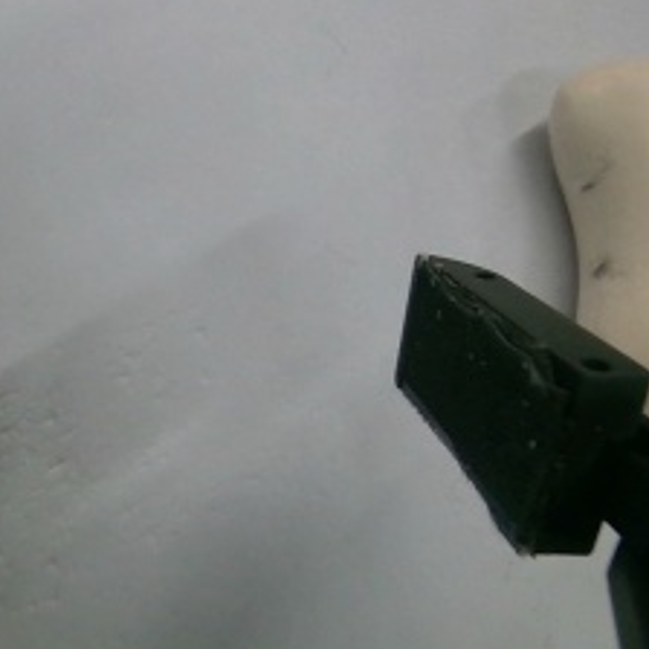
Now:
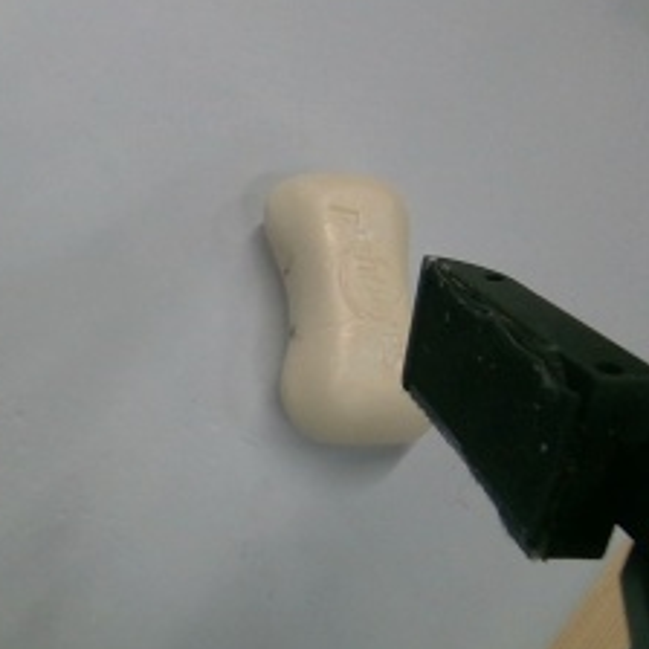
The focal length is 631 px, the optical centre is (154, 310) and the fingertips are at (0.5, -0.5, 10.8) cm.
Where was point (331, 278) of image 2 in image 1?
out of view
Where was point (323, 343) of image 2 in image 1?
out of view
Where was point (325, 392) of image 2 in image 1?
out of view
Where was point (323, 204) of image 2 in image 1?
out of view
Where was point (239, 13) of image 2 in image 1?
out of view
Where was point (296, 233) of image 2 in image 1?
[619, 131]
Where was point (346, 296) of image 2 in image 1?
out of view
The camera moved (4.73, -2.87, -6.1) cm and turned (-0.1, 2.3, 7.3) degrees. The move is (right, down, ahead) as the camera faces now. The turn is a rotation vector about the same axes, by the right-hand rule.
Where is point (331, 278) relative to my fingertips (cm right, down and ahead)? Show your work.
In image 1: out of view, so can't triangulate
Depth by eye ≈ 19.8 cm
Right of the camera = (x − centre x) × depth / focal length = (331 − 154) × 19.8 / 631 = 5.6 cm
Down from the camera = (y − centre y) × depth / focal length = (278 − 310) × 19.8 / 631 = -1.0 cm
From the fingertips = (right, down, depth) − fingertips = (5.6, -1.0, 19.8) − (0.5, -0.5, 10.8) = (5.1, -0.5, 9.0) cm
Between the fingers? no
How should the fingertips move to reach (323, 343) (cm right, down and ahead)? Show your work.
In image 1: out of view, so can't triangulate
Depth by eye ≈ 19.3 cm
Right of the camera = (x − centre x) × depth / focal length = (323 − 154) × 19.3 / 631 = 5.2 cm
Down from the camera = (y − centre y) × depth / focal length = (343 − 310) × 19.3 / 631 = 1.0 cm
From the fingertips = (right, down, depth) − fingertips = (5.2, 1.0, 19.3) − (0.5, -0.5, 10.8) = (4.7, 1.5, 8.5) cm
Between the fingers? no
